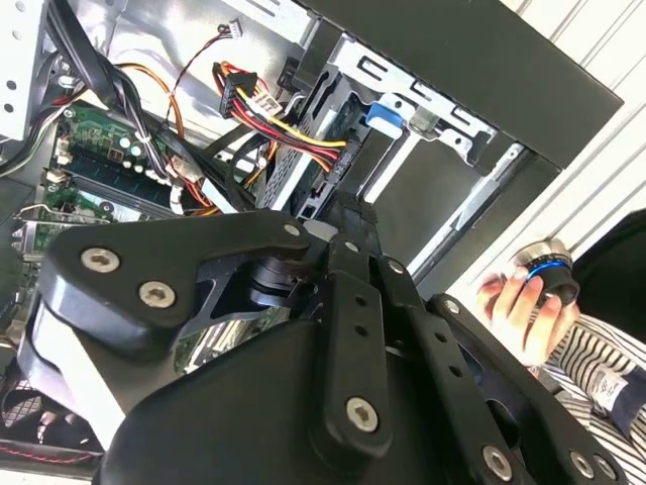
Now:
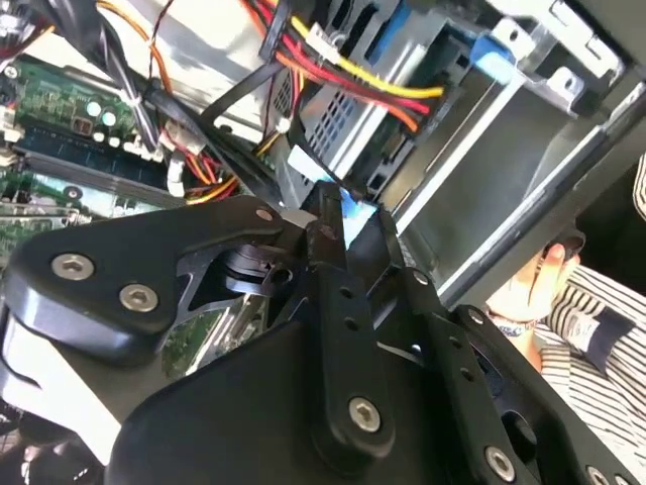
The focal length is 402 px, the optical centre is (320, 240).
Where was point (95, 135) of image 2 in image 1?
[124, 163]
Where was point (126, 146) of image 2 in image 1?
[147, 172]
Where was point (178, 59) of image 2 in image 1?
[197, 107]
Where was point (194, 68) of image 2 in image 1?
[211, 115]
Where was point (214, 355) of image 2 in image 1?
[210, 355]
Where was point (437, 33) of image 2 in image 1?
[345, 101]
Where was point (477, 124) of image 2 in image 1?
[387, 170]
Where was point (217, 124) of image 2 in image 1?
[222, 158]
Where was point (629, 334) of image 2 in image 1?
out of view
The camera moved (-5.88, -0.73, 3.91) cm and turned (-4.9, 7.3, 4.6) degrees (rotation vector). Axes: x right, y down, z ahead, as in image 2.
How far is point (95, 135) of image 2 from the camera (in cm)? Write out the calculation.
In image 1: (124, 163)
Lens distortion: small
Without the rotation = (124, 163) rotated by (4.9, -7.3, -4.6) degrees = (43, 139)
Shift in x = 43 - 95 = -52 px
Pixels from centre = 43 - 320 = -277 px
Depth = (focal length * move right - pixels from centre * move ahead) / shift = (402 * (-5.88) - (-277) * 3.91) / (-52) = (-2363.76 - (-1083.07)) / (-52) = -1280.69 / (-52) = 24.6 cm
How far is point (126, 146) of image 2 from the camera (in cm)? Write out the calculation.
In image 1: (147, 172)
Lens distortion: small
Without the rotation = (147, 172) rotated by (4.9, -7.3, -4.6) degrees = (72, 148)
Shift in x = 72 - 126 = -54 px
Pixels from centre = 72 - 320 = -248 px
Depth = (focal length * move right - pixels from centre * move ahead) / shift = (402 * (-5.88) - (-248) * 3.91) / (-54) = (-2363.76 - (-969.68)) / (-54) = -1394.08 / (-54) = 25.8 cm
